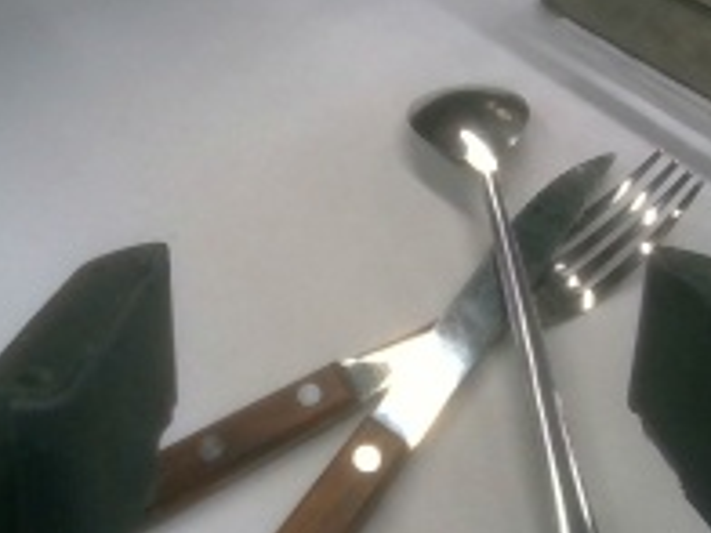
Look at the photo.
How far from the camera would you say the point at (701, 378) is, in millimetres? ~87 millimetres
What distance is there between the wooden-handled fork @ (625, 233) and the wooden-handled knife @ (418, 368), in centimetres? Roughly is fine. ~7 centimetres
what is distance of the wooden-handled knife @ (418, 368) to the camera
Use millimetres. ~198 millimetres
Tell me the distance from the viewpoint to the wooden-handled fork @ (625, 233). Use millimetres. ~217 millimetres
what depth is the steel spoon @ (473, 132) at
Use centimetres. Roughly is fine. ~24 centimetres
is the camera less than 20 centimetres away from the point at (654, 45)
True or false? False
